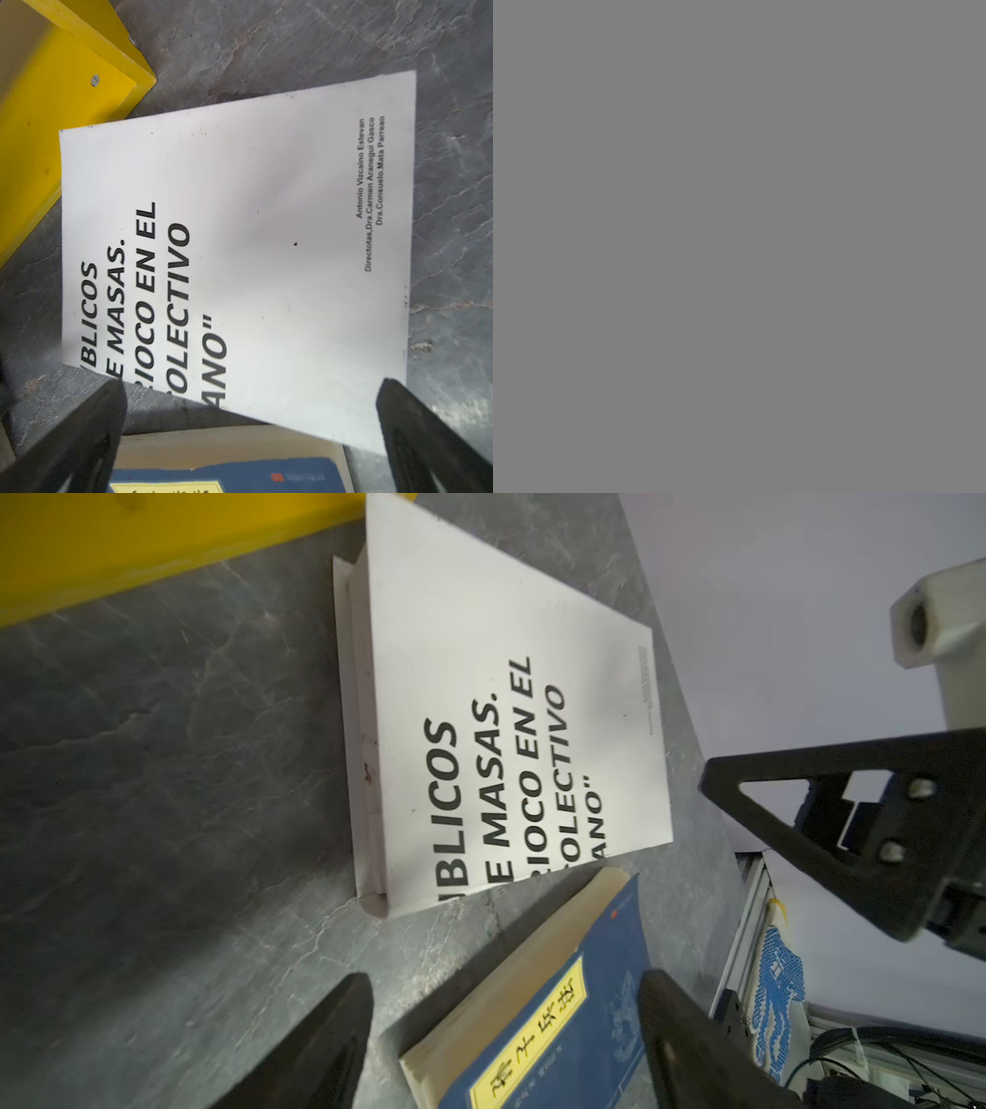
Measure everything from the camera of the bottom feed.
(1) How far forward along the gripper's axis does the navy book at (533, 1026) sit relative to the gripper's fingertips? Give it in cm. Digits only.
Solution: 5.2
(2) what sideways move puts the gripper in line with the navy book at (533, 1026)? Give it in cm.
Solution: right 2.0
